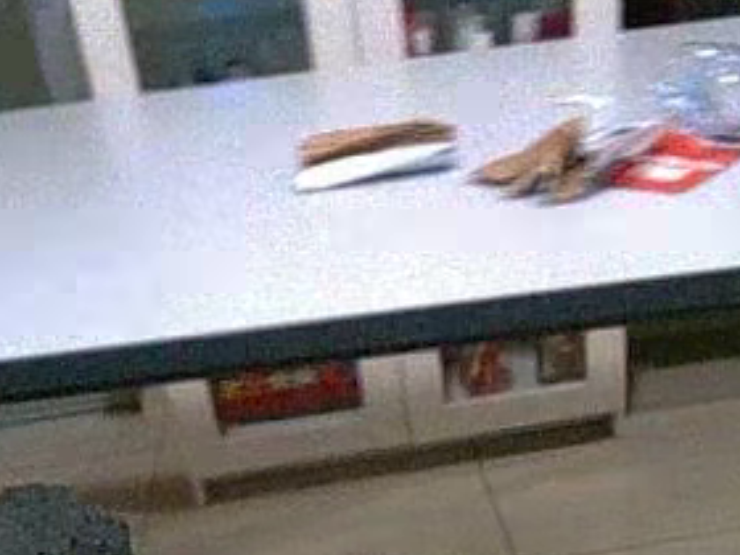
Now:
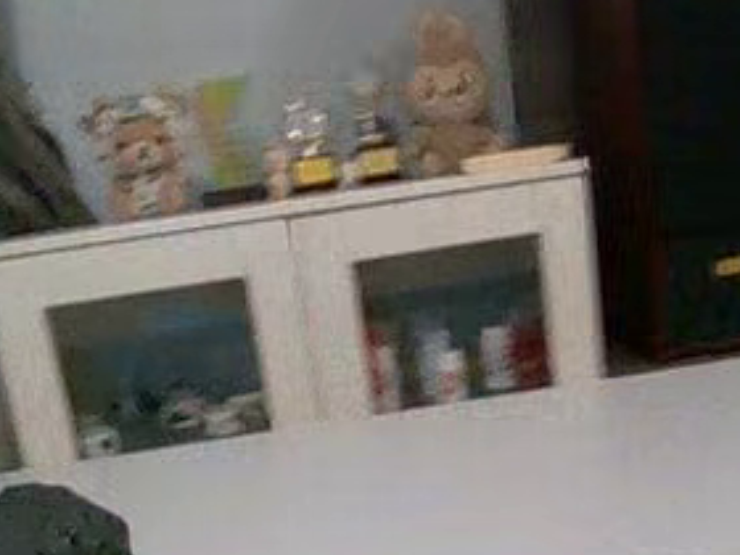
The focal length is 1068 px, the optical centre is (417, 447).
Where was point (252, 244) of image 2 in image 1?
out of view
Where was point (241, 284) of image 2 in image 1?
out of view
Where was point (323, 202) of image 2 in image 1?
out of view
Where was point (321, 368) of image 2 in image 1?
[362, 41]
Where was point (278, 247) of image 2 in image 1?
out of view
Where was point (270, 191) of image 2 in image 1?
out of view
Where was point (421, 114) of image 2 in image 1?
out of view
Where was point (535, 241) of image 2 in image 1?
out of view
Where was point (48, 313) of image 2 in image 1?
out of view
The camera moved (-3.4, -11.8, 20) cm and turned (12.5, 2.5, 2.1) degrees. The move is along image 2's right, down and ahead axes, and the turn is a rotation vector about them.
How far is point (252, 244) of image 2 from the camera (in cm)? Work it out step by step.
In image 1: out of view, so can't triangulate
Estimated depth ≈ 119.0 cm
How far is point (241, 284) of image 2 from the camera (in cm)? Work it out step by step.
In image 1: out of view, so can't triangulate
Estimated depth ≈ 120.4 cm
